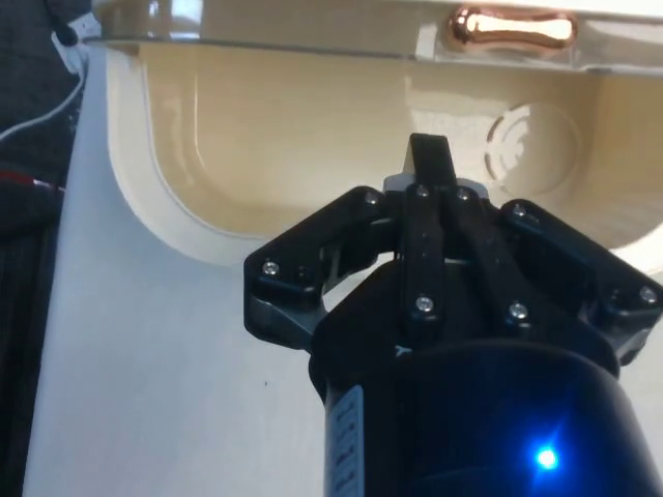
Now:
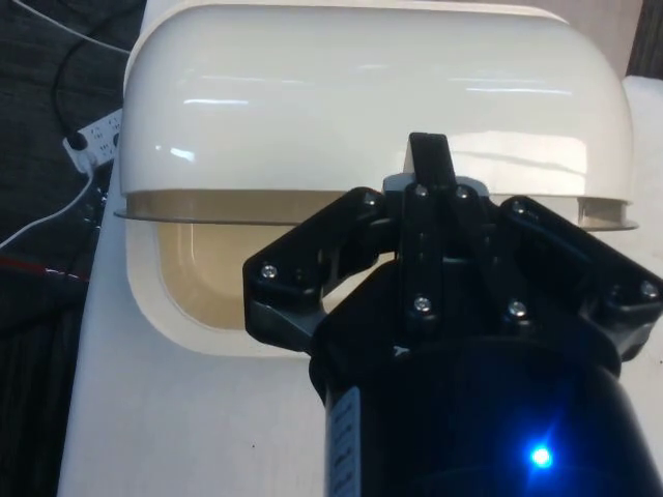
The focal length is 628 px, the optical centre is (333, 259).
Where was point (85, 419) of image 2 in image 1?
[63, 341]
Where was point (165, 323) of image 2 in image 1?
[158, 219]
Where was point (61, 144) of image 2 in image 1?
[50, 39]
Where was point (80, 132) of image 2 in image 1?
[70, 25]
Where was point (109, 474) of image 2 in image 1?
[92, 406]
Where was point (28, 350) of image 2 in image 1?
[13, 266]
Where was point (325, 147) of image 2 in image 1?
out of view
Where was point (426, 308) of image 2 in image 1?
moved
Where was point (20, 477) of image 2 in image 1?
[5, 401]
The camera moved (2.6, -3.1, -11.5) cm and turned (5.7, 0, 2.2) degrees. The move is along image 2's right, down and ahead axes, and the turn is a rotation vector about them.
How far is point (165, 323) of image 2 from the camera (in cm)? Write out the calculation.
In image 1: (158, 219)
Lens distortion: small
Without the rotation = (158, 219) rotated by (-5.7, 0, -2.2) degrees = (158, 288)
Parallax in y = 288 - 323 = -35 px
Pixels from centre = 288 - 259 = 29 px
Depth = (focal length * move down - pixels from centre * move ahead) / parallax = (628 * (-3.1) - 29 * (-11.5)) / (-35) = (-1946.8 - (-333.5)) / (-35) = -1613.3 / (-35) = 46.1 cm
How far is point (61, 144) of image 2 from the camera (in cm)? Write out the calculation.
In image 1: (50, 39)
Lens distortion: small
Without the rotation = (50, 39) rotated by (-5.7, 0, -2.2) degrees = (51, 118)
Parallax in y = 118 - 144 = -26 px
Pixels from centre = 118 - 259 = -141 px
Depth = (focal length * move down - pixels from centre * move ahead) / parallax = (628 * (-3.1) - (-141) * (-11.5)) / (-26) = (-1946.8 - 1621.5) / (-26) = -3568.3 / (-26) = 137.2 cm
